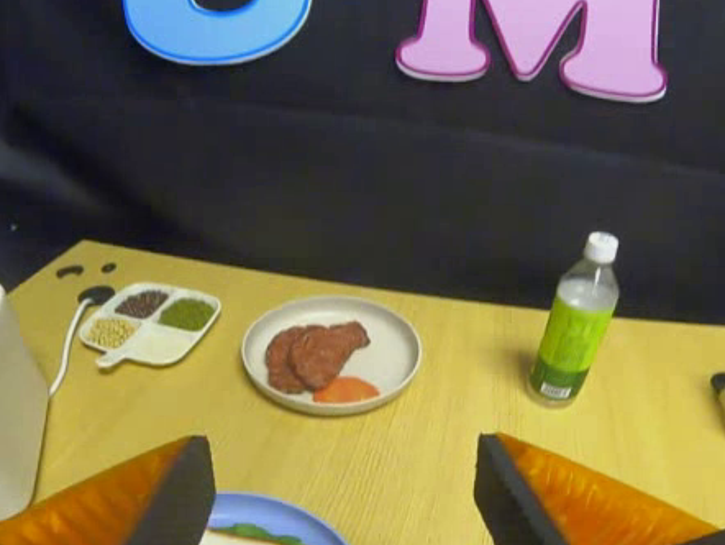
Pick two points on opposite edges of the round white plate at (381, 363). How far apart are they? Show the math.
True size ≈ 20.7 cm
Opposite edges: (241, 355), (420, 355)
Apparent size = 420 − 241 = 179 px
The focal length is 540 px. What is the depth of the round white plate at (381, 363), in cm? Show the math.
Depth = focal length × true size / apparent size = 540 × 20.7 / 179 = 62.4 cm
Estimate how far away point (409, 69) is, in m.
0.66
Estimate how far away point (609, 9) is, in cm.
55.7
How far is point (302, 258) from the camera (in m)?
0.83
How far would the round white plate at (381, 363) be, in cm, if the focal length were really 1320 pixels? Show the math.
Depth = focal length × true size / apparent size = 1320 × 20.7 / 179 = 152.6 cm
